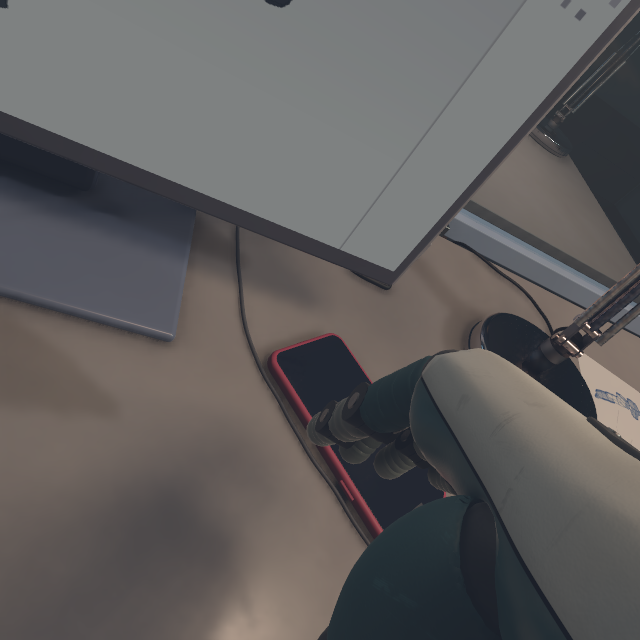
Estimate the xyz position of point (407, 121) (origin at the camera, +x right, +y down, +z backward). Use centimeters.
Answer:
(4.6, -10.4, -26.7)

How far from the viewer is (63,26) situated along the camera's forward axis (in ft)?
0.731

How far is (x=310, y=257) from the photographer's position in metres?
0.452

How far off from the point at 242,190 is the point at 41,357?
14.2 cm

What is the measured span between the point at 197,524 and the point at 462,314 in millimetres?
356

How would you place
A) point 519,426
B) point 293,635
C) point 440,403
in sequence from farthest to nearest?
1. point 293,635
2. point 440,403
3. point 519,426

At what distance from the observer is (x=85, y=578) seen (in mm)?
226

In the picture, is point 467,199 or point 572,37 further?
point 467,199

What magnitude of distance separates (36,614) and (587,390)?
0.491 meters

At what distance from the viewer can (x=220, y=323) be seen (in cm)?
35.3

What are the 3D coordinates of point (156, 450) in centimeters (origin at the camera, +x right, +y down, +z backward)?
(-8.9, 7.1, -27.6)

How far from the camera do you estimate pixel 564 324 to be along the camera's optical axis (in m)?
0.643

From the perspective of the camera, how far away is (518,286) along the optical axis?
24.89 inches

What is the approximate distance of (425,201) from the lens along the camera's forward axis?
0.999ft

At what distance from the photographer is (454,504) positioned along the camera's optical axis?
9.6cm

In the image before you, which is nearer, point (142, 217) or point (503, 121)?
point (503, 121)

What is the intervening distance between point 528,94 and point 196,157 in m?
0.175

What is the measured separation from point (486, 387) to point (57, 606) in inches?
8.17

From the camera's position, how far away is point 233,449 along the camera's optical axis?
0.301 meters

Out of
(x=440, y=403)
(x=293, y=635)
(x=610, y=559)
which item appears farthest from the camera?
(x=293, y=635)

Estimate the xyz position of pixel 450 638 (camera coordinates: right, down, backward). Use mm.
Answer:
(22, 54, -87)

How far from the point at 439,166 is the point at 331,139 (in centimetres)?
6.4

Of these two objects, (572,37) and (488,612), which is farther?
(572,37)
